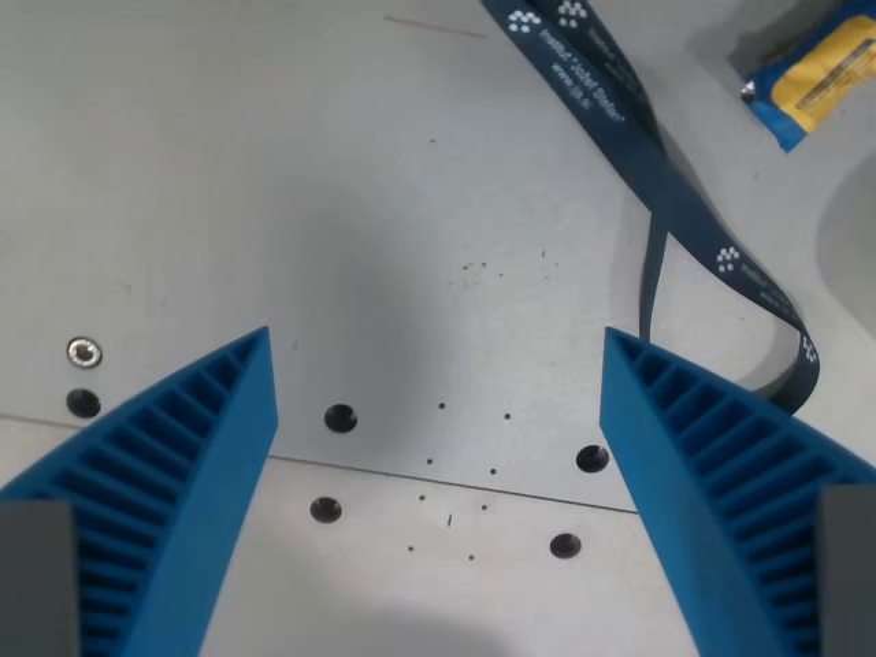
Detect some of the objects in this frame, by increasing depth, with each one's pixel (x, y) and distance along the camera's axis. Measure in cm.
blue yellow snack package: [793, 93]; 34.9 cm
dark blue lanyard: [565, 41]; 35.9 cm
small metal ring: [82, 352]; 42.9 cm

